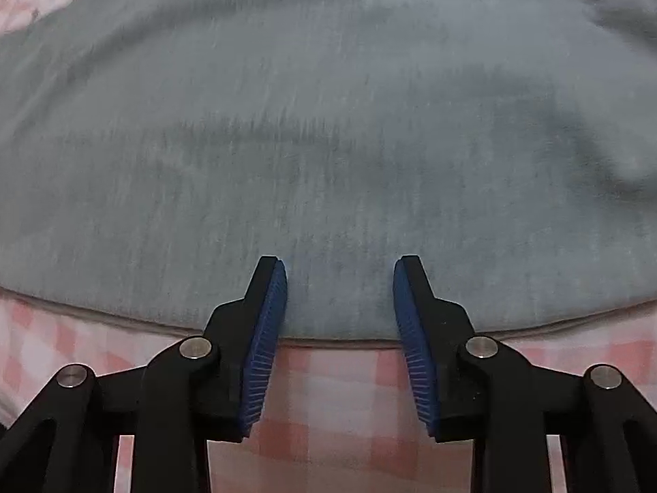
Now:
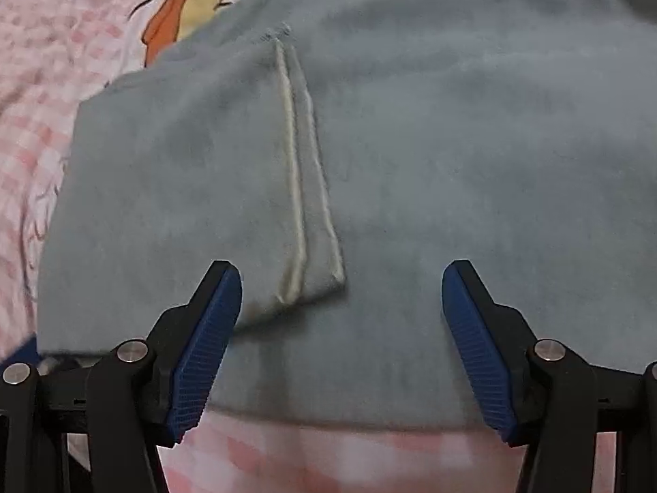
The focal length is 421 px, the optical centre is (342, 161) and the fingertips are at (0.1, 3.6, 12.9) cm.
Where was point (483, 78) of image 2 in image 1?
[386, 14]
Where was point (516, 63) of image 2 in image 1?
[421, 4]
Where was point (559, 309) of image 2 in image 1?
[443, 223]
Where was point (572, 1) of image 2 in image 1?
out of view
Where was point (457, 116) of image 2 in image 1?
[355, 44]
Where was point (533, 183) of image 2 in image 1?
[423, 106]
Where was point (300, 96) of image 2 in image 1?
[210, 17]
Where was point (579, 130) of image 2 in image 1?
[475, 66]
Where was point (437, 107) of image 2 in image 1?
[339, 35]
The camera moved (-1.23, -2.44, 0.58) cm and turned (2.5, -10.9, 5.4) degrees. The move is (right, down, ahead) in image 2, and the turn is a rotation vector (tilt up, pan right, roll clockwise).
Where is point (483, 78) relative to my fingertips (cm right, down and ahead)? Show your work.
Match in image 1: (386, 14)
Lens distortion: small
With the camera's turn undone = (386, 14) rotated by (-2.5, 10.9, -5.4) degrees = (454, 22)
Disparity in y = 22 - 78 = -56 px
Pixels from centre = 22 - 161 = -139 px
Depth = (focal length · move down - pixels from centre · move ahead) / disparity = (421 · (-2.44) - (-139) · 0.58) / (-56) = (-1027.24 - (-80.62)) / (-56) = -946.62 / (-56) = 16.9 cm
Right of the camera ≈ 6.0 cm
Down from the camera ≈ -3.5 cm
From the fingertips = (right, down, depth) - fingertips = (6.0, -3.5, 16.9) - (0.1, 3.6, 12.9) = (5.9, -7.1, 4.0) cm
If I closed now, would that point be between the fingertips? no
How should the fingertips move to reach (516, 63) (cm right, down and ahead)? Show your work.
Match in image 1: (421, 4)
Lens distortion: large, but it has little effect on this depth
With the camera's turn undone = (421, 4) rotated by (-2.5, 10.9, -5.4) degrees = (491, 6)
Disparity in y = 6 - 63 = -57 px
Pixels from centre = 6 - 161 = -155 px
Depth = (focal length · move down - pixels from centre · move ahead) / disparity = (421 · (-2.44) - (-155) · 0.58) / (-57) = (-1027.24 - (-89.9)) / (-57) = -937.34 / (-57) = 16.4 cm
Right of the camera ≈ 7.4 cm
Down from the camera ≈ -4.2 cm
From the fingertips = (right, down, depth) - fingertips = (7.4, -4.2, 16.4) - (0.1, 3.6, 12.9) = (7.3, -7.8, 3.5) cm
If I closed now, would that point be between the fingertips? no
